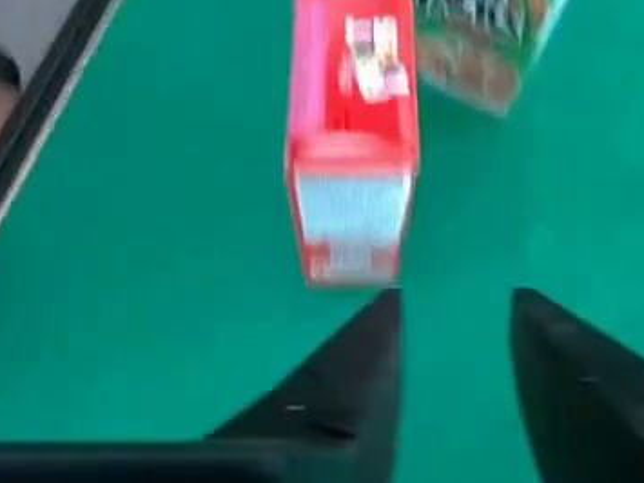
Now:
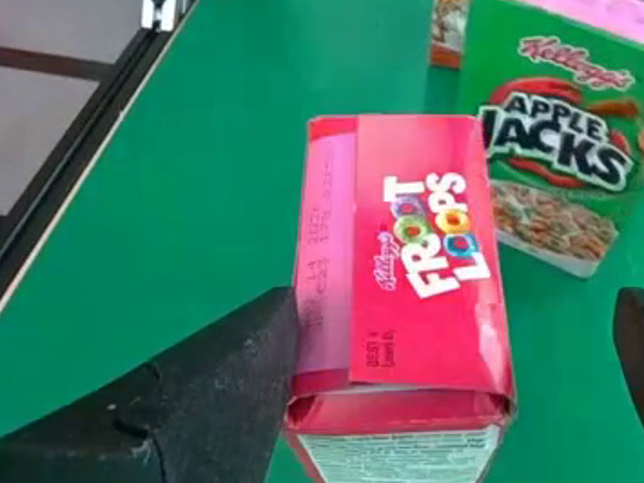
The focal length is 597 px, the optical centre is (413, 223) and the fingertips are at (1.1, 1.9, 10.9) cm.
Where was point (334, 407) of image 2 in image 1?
[310, 150]
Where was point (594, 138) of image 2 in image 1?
[498, 2]
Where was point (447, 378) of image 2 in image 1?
[374, 131]
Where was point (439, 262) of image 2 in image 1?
[378, 77]
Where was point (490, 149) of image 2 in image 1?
[426, 8]
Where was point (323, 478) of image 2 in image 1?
[300, 218]
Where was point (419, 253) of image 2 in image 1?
[367, 70]
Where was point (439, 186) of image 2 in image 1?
[380, 25]
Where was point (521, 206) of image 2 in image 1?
[452, 57]
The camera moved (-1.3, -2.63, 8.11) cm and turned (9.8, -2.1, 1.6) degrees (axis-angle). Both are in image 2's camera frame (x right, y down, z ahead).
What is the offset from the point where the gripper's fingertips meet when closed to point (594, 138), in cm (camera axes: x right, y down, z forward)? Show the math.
Same point in image 1: (498, 2)
Lens distortion: small
Corrected for the turn = (498, 2) rotated by (-9.8, 2.1, -1.6) degrees = (511, 109)
Shift in x = 511 - 594 = -83 px
Pixels from centre = 511 - 413 = 98 px
Depth = (focal length * move right - pixels from centre * move ahead) / shift = (597 * (-1.3) - 98 * 8.11) / (-83) = (-776.1 - 794.78) / (-83) = -1570.88 / (-83) = 18.9 cm
Right of the camera = (x - centre x) * depth / focal length = (594 - 413) * 18.9 / 597 = 5.7 cm
Down from the camera = (y - centre y) * depth / focal length = (138 - 223) * 18.9 / 597 = -2.7 cm
From the fingertips = (right, down, depth) - fingertips = (5.7, -2.7, 18.9) - (1.1, 1.9, 10.9) = (4.6, -4.6, 8.0) cm
If I closed now, would that point be between the fingertips? no
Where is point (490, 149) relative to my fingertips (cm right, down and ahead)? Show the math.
Same point in image 1: (426, 8)
Lens distortion: small
Corrected for the turn = (426, 8) rotated by (-9.8, 2.1, -1.6) degrees = (443, 117)
Shift in x = 443 - 490 = -47 px
Pixels from centre = 443 - 413 = 30 px
Depth = (focal length * move right - pixels from centre * move ahead) / shift = (597 * (-1.3) - 30 * 8.11) / (-47) = (-776.1 - 243.3) / (-47) = -1019.4 / (-47) = 21.7 cm
Right of the camera = (x - centre x) * depth / focal length = (490 - 413) * 21.7 / 597 = 2.8 cm
Down from the camera = (y - centre y) * depth / focal length = (149 - 223) * 21.7 / 597 = -2.7 cm
From the fingertips = (right, down, depth) - fingertips = (2.8, -2.7, 21.7) - (1.1, 1.9, 10.9) = (1.7, -4.6, 10.8) cm
If I closed now, would that point be between the fingertips? no
